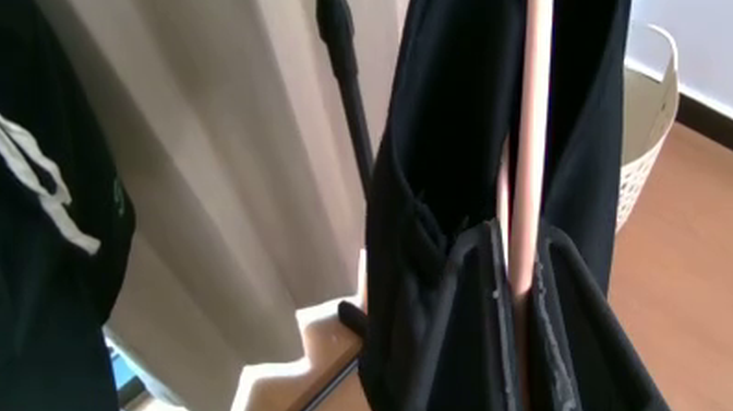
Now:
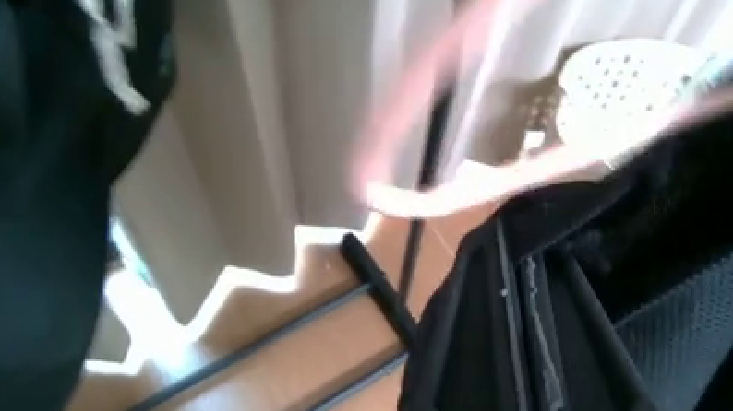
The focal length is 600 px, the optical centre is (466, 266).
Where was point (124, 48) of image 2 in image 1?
[65, 206]
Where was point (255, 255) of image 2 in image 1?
[265, 348]
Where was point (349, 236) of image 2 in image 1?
[343, 304]
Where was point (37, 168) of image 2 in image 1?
[26, 320]
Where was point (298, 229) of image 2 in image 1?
[298, 313]
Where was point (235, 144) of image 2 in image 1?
[208, 254]
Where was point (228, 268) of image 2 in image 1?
[245, 368]
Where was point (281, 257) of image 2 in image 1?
[289, 343]
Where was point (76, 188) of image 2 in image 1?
[65, 328]
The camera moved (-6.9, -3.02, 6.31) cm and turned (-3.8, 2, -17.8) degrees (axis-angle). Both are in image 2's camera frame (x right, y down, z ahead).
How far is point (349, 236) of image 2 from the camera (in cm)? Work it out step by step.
Match in image 1: (343, 304)
Lens distortion: small
Without the rotation = (343, 304) rotated by (3.8, -2, 17.8) degrees = (322, 222)
Parallax in x = 322 − 349 = -27 px
Pixels from centre = 322 − 466 = -144 px
Depth = (focal length × move right − pixels from centre × move ahead) / parallax = (600 × (-6.9) − (-144) × 6.31) / (-27) = (-4140 − (-908.64)) / (-27) = -3231.36 / (-27) = 119.7 cm
